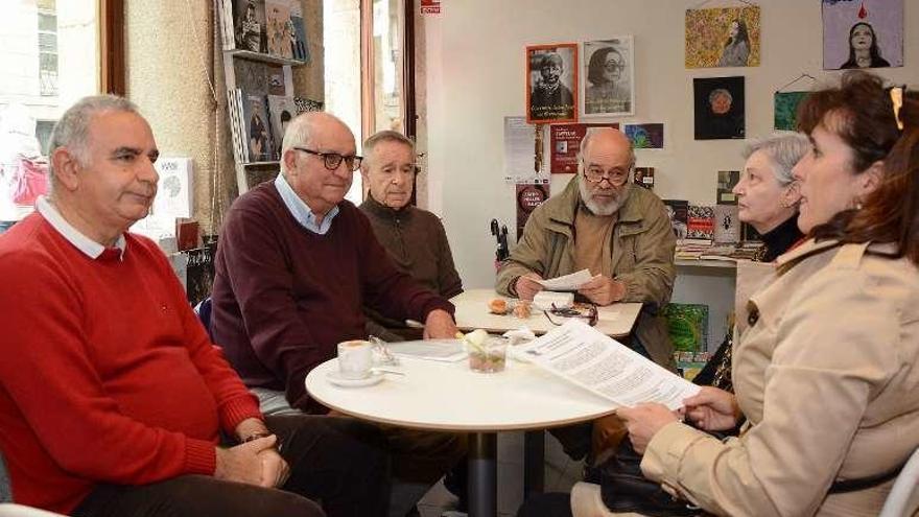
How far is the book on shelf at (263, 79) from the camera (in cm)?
317.0
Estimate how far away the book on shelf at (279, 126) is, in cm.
318.6
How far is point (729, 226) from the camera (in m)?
4.527
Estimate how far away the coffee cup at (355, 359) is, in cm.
177.7
